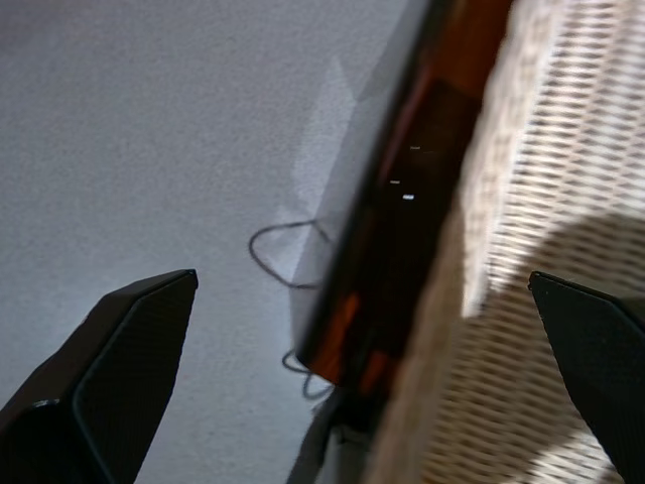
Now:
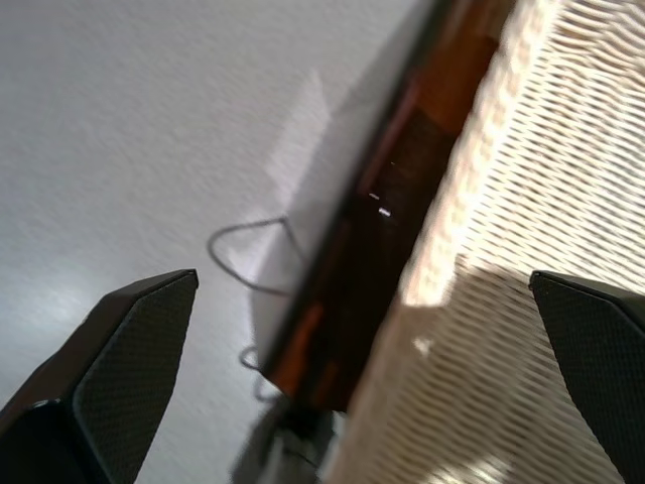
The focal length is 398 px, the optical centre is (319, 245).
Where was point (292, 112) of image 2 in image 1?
[316, 102]
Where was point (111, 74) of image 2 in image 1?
[139, 88]
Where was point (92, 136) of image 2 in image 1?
[126, 150]
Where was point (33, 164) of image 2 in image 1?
[76, 183]
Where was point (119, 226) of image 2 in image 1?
[158, 234]
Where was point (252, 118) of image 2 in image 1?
[277, 113]
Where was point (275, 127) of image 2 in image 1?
[301, 120]
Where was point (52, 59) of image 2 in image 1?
[85, 82]
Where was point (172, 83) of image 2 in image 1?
[197, 89]
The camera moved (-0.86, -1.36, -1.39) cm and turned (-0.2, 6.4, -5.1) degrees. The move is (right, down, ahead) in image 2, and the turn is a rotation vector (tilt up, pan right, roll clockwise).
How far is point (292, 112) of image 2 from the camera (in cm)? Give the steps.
Same point in image 1: (316, 102)
Lens distortion: small
Corrected for the turn = (316, 102) rotated by (0.2, -6.4, 5.1) degrees = (284, 98)
Disparity in y = 98 - 112 = -14 px
Pixels from centre = 98 - 245 = -147 px
Depth = (focal length * move down - pixels from centre * move ahead) / disparity = (398 * (-1.36) - (-147) * (-1.39)) / (-14) = (-541.28 - 204.33) / (-14) = -745.61 / (-14) = 53.3 cm
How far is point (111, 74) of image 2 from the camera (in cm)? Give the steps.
Same point in image 1: (139, 88)
Lens distortion: small
Corrected for the turn = (139, 88) rotated by (0.2, -6.4, 5.1) degrees = (98, 59)
Disparity in y = 59 - 74 = -15 px
Pixels from centre = 59 - 245 = -186 px
Depth = (focal length * move down - pixels from centre * move ahead) / disparity = (398 * (-1.36) - (-186) * (-1.39)) / (-15) = (-541.28 - 258.54) / (-15) = -799.82 / (-15) = 53.3 cm
